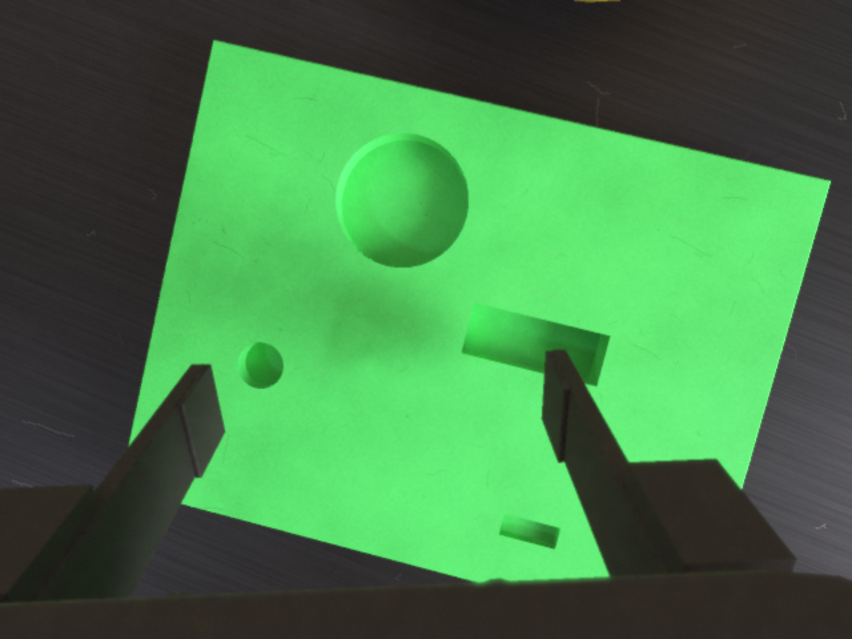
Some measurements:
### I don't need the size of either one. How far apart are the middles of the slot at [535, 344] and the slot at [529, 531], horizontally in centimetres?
5

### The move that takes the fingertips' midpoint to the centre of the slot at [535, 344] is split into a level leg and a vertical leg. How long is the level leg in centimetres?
4

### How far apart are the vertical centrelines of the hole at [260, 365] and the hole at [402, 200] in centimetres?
6

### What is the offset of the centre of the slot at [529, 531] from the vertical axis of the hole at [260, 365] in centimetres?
9

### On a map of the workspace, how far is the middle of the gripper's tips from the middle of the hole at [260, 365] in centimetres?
4

